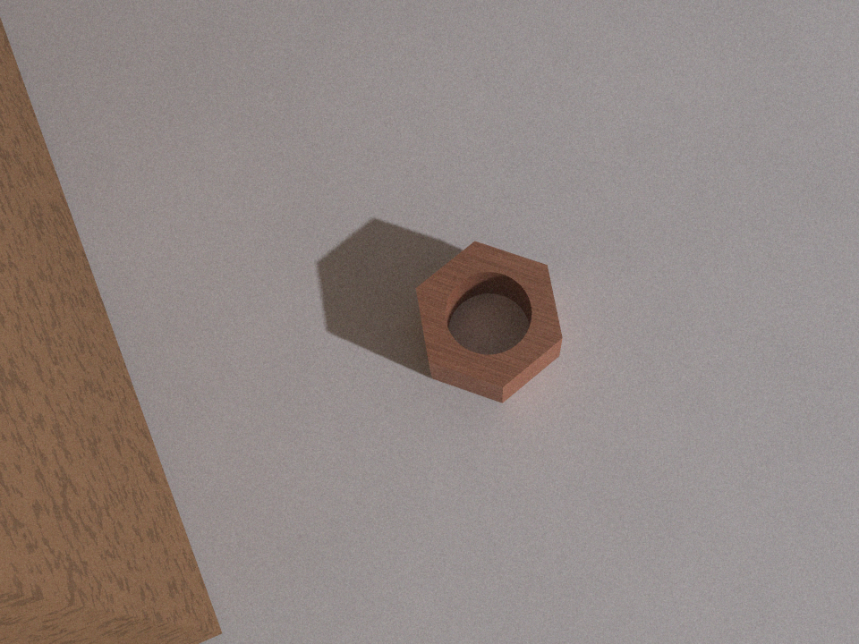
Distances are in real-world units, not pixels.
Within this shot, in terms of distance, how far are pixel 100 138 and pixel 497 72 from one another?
0.107 meters

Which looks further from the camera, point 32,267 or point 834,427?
point 834,427

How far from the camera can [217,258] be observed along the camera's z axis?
0.321 meters

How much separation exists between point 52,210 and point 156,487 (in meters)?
0.073

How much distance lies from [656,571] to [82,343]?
14.2 centimetres

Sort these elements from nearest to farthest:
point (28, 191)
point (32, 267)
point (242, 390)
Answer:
point (32, 267)
point (28, 191)
point (242, 390)

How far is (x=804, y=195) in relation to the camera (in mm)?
317

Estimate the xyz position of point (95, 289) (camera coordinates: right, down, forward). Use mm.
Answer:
(-85, -8, 316)

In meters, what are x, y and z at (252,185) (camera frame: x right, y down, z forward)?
(-0.046, -0.036, 0.326)

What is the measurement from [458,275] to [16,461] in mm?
132

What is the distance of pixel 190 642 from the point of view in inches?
11.23

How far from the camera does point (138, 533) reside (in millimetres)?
252

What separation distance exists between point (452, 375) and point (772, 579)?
8.9cm

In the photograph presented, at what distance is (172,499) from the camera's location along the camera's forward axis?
0.987ft

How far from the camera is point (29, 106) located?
13.01 inches

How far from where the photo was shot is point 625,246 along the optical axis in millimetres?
316

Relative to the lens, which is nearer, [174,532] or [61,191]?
[174,532]

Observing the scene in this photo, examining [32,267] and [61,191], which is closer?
[32,267]

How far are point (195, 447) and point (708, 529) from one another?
12.6cm

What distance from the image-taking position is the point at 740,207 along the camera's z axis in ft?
1.040

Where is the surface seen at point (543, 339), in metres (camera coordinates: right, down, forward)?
(0.027, 0.004, 0.292)

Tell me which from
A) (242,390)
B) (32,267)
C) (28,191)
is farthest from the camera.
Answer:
(242,390)

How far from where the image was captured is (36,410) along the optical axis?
215 mm
